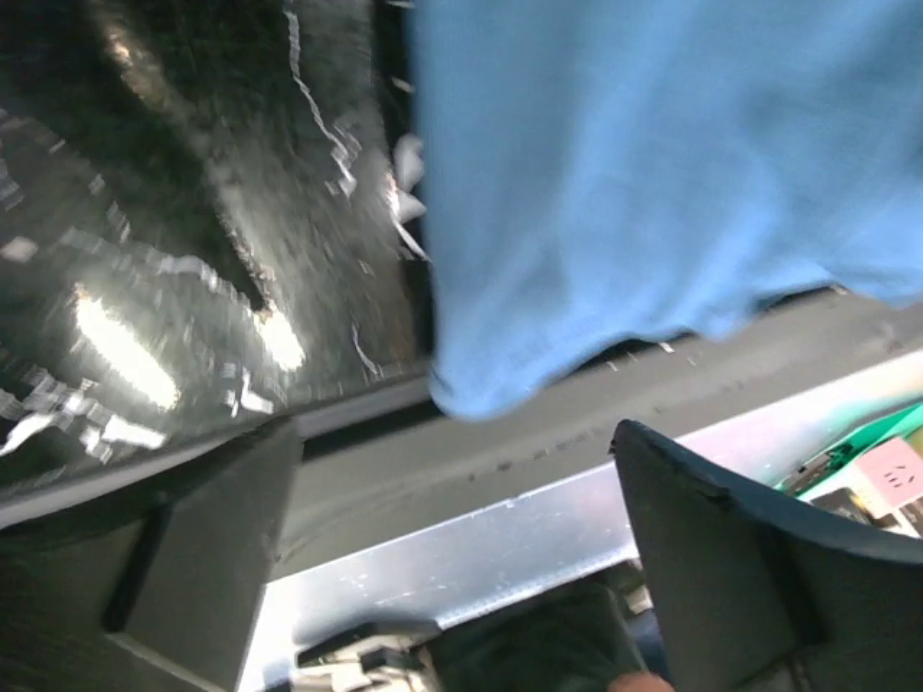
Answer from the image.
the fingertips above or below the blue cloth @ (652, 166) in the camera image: below
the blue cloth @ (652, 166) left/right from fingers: right: 4cm
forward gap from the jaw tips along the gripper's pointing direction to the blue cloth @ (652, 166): 3cm
